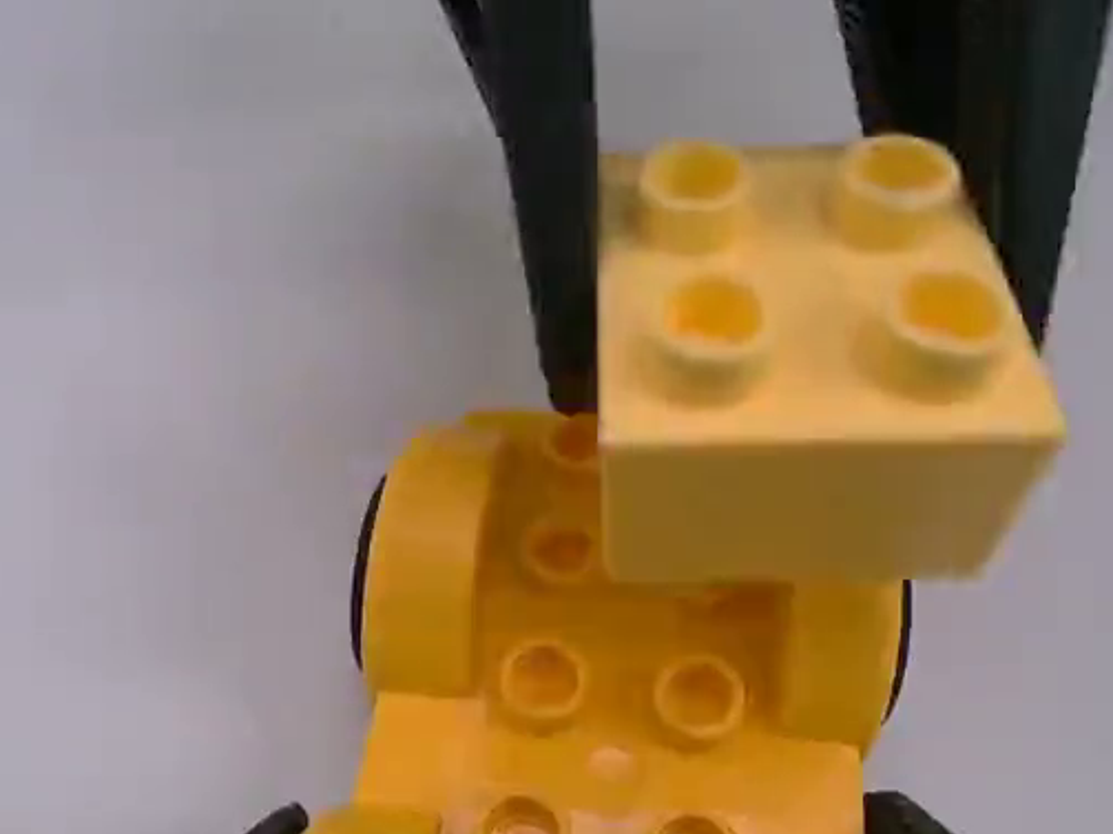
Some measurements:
What would you say the width of the square yellow block at column 817, row 361 is?
1: 5.0 cm
2: 3.1 cm
3: 1.2 cm
4: 2.0 cm
Answer:
2
